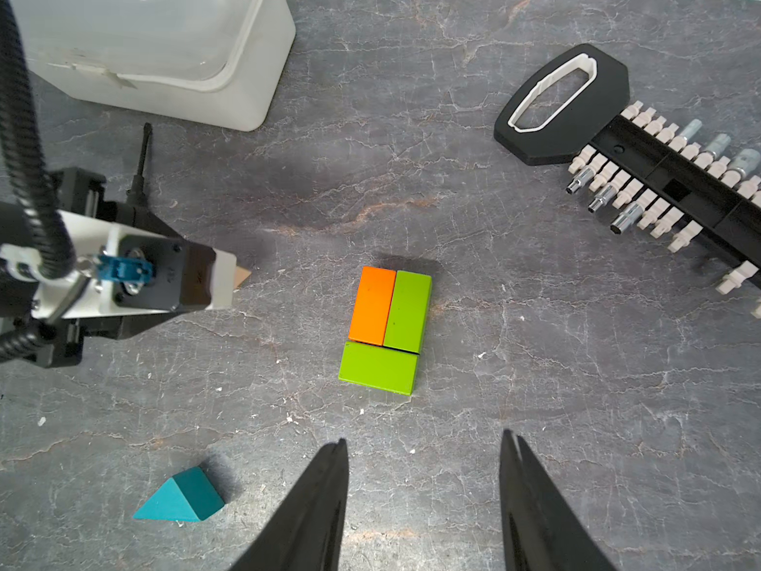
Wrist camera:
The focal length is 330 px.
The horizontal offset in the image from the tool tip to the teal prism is 18.1cm left.
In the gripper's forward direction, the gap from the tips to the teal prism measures 9.5cm.
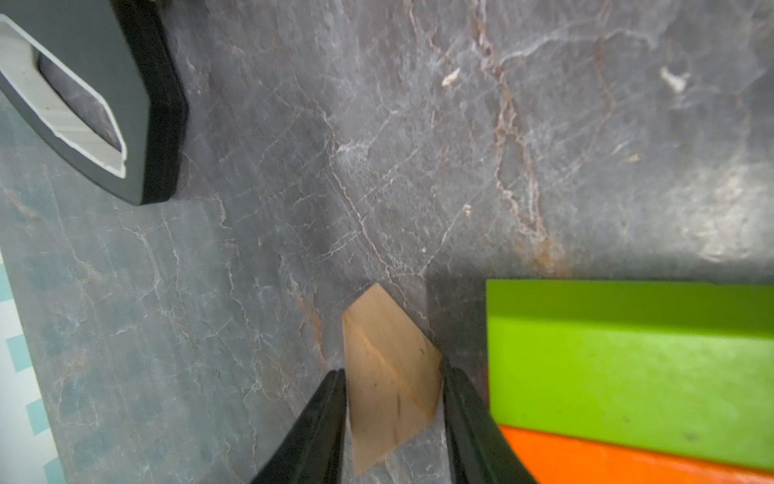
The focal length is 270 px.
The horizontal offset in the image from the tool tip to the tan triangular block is 0.1cm right.
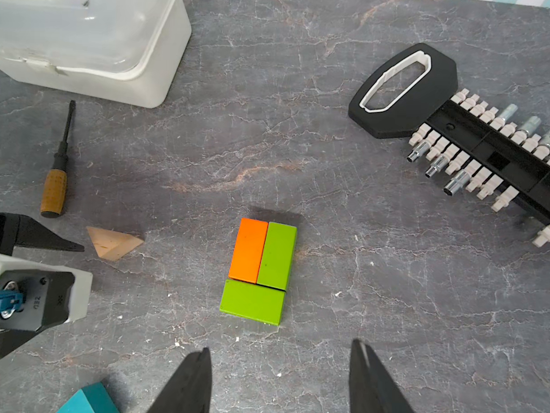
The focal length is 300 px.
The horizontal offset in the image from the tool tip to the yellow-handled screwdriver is 27.2cm left.
